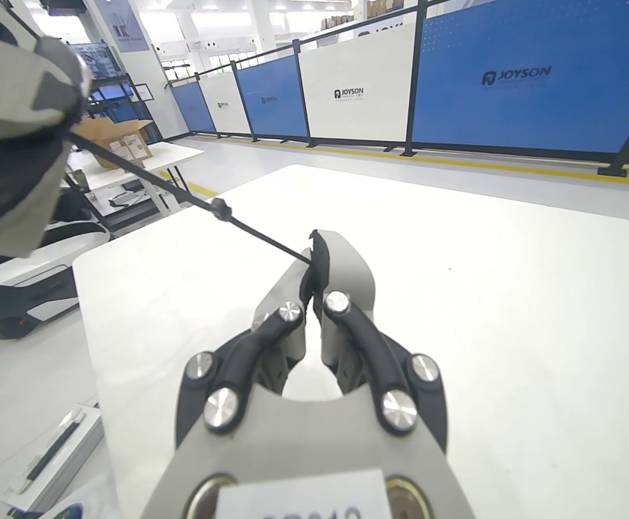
In this photo, of point [179, 153] and the white table at [499, 239], the more distant one is point [179, 153].
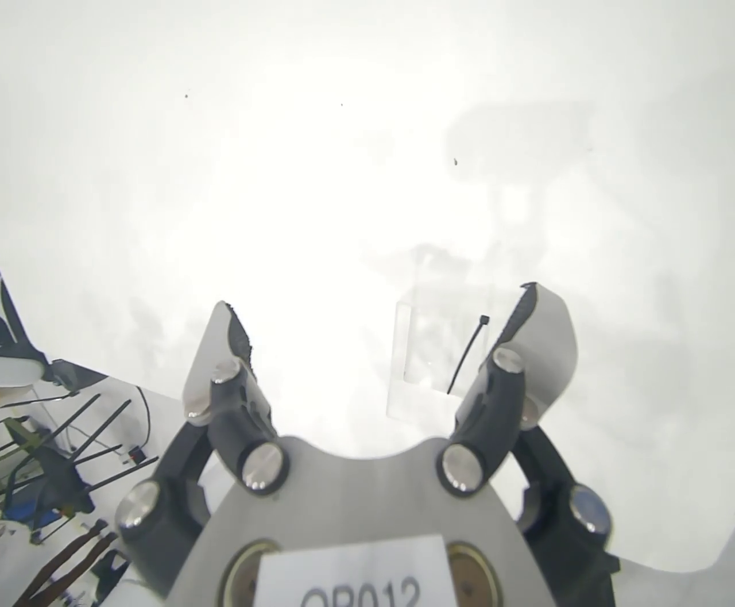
In this photo, of point [668, 253] and point [569, 430], the more distant one is point [569, 430].
